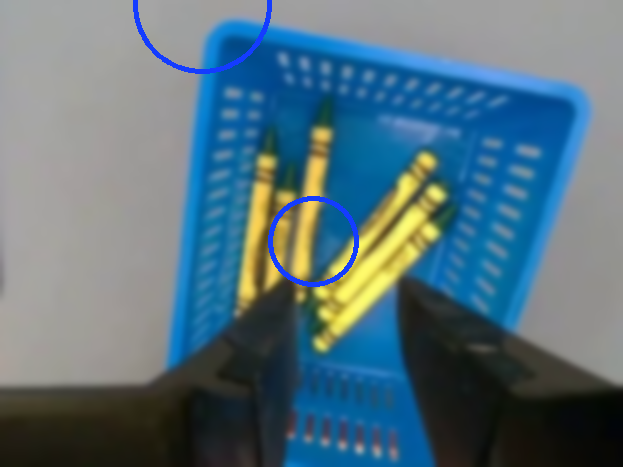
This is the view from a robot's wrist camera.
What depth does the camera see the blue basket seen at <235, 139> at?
15.6 cm
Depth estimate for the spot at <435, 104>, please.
15.8 cm
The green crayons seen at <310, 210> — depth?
18.4 cm
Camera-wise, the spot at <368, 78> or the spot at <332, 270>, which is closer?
the spot at <368, 78>
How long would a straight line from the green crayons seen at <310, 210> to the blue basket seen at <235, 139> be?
4.6 cm
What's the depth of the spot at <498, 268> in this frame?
15.1 cm
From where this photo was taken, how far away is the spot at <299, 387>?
20.1 cm
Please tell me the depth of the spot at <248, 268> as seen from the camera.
19.3 cm
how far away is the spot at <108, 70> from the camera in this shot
18.5 cm
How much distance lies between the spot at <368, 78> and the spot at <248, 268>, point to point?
9.6 cm
